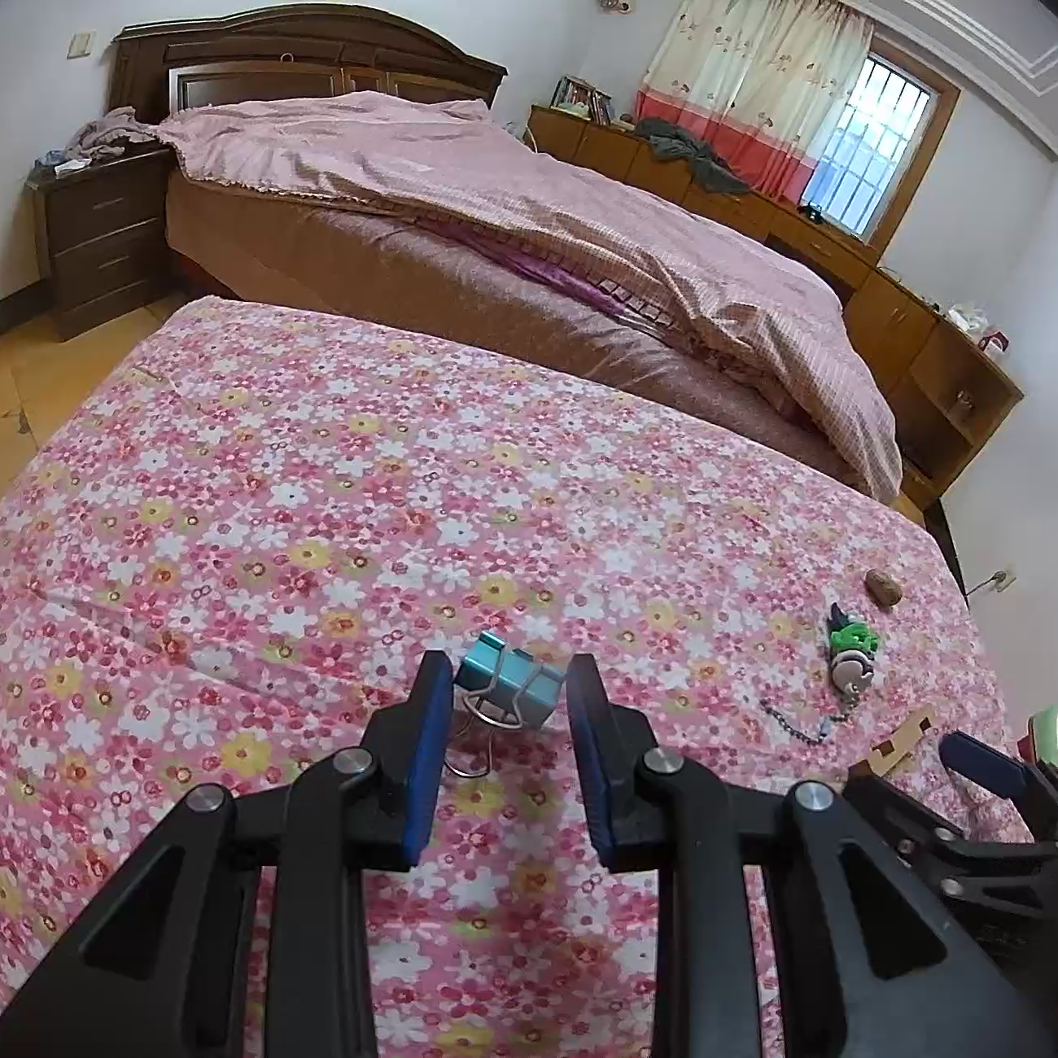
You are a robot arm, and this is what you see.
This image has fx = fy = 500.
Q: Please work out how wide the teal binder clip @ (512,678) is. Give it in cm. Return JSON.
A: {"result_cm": 2.6}
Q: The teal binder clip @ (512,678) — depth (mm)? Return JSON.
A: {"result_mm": 119}
